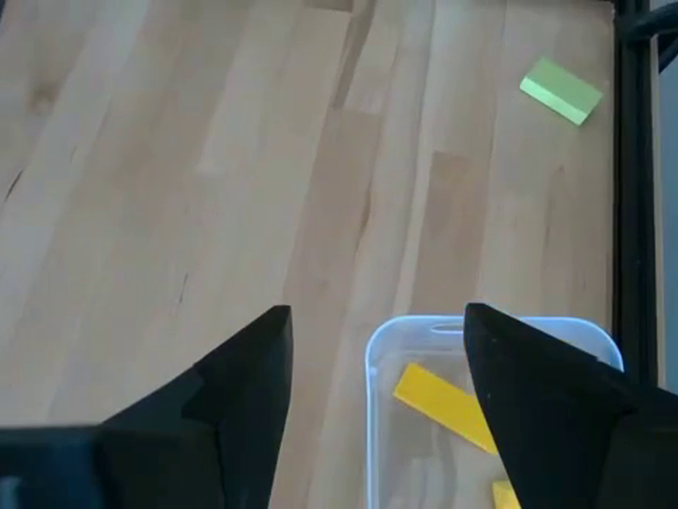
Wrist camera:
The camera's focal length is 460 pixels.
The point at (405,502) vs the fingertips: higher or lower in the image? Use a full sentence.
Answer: The point at (405,502) is lower in the image.
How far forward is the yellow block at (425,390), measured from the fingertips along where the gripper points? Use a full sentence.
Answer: The gripper's remaining advance to be level with the yellow block at (425,390) is 0.161 meters.
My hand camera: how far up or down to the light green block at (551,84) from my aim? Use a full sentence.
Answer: To bring the jaws onto the light green block at (551,84) vertically in the wrist view, the gripper should travel 0.055 meters up.
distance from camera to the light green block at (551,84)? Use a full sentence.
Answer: The distance from the camera to the light green block at (551,84) is 0.383 meters.
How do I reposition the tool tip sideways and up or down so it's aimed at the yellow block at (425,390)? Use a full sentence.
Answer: Depth aside, aligning with the yellow block at (425,390) needs a move of 0.049 meters to the right and 0.138 meters down.
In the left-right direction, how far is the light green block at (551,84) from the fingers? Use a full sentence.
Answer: The left/right displacement of the light green block at (551,84) relative to the tool tip is 0.169 meters to the right.
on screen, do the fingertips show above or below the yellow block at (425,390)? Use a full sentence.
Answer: In the photo, the fingertips are above the yellow block at (425,390).
